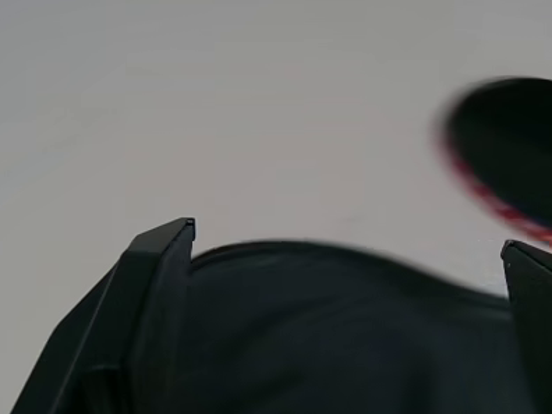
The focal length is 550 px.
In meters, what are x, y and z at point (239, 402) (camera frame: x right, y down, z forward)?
(-0.016, 0.087, 0.244)

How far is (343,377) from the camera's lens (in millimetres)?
250

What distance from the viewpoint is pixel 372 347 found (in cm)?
26.0

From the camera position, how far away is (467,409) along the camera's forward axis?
0.239 metres

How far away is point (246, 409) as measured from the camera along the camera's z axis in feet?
0.794

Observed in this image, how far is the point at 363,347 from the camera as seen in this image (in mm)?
260

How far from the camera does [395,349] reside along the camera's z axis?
259mm

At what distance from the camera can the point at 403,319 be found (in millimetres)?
270

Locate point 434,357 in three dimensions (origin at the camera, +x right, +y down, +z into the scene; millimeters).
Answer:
(75, 72, 256)

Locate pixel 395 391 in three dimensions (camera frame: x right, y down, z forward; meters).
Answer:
(0.054, 0.084, 0.245)

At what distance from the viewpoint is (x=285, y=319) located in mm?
271

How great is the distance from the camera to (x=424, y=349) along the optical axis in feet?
0.849

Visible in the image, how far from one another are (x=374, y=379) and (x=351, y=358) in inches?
0.56
